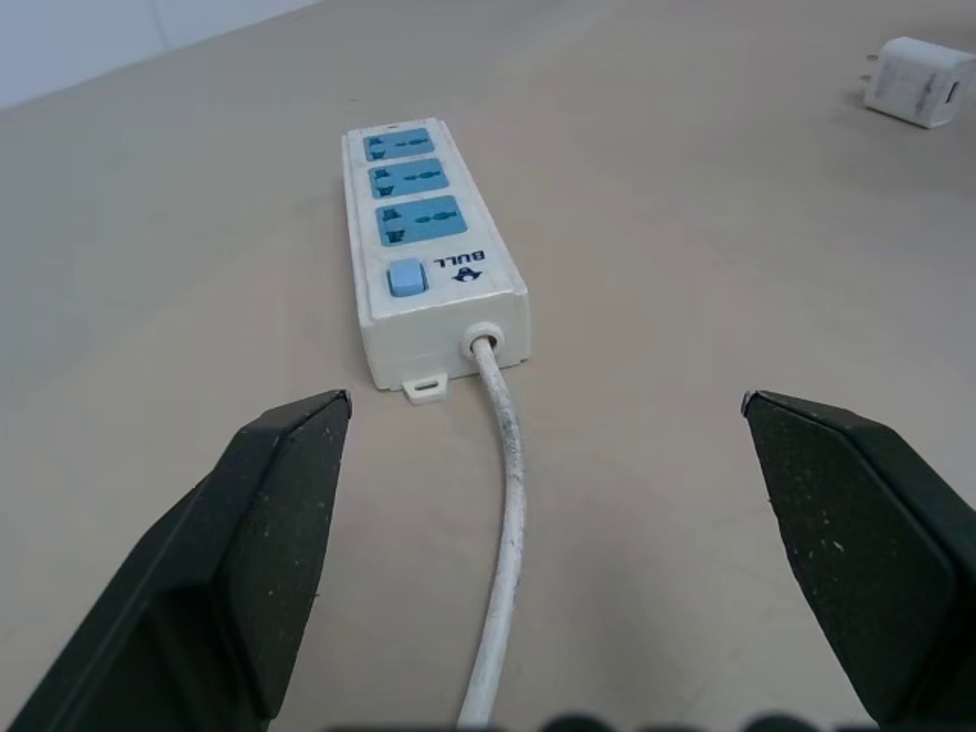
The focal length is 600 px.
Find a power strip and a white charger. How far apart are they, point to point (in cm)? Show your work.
Power strip: at (438, 281), depth ~ 19.6 cm
White charger: at (923, 80), depth ~ 32.4 cm
Gap across the image ~ 28.5 cm
Depth gap = 32.4 - 19.6 = 12.8 cm
Total distance = sqrt(gap across the image**2 + depth gap**2) = sqrt(28.5**2 + 12.8**2) = 31.2 cm
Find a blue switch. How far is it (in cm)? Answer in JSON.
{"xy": [407, 281], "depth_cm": 19.1}
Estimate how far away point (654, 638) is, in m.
0.14
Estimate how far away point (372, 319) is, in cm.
18.5
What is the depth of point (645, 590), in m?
0.15
